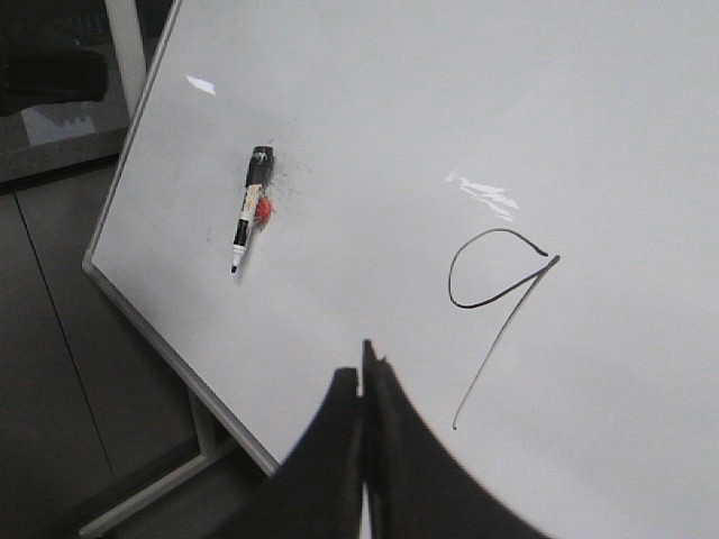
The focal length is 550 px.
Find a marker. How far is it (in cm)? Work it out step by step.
Position in the image: (261, 162)
Edges: (233, 272), (265, 146)
Size in pixels = √((265 - 233)² + (272 - 146)²) = 130 px
Real size ≈ 14.2 cm
Distance from the camera = focal length · real size / size in pixels = 550 · 14.2 / 130 = 60.1 cm
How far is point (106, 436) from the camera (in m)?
1.14
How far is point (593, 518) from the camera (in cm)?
36.2
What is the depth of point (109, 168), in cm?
91.3
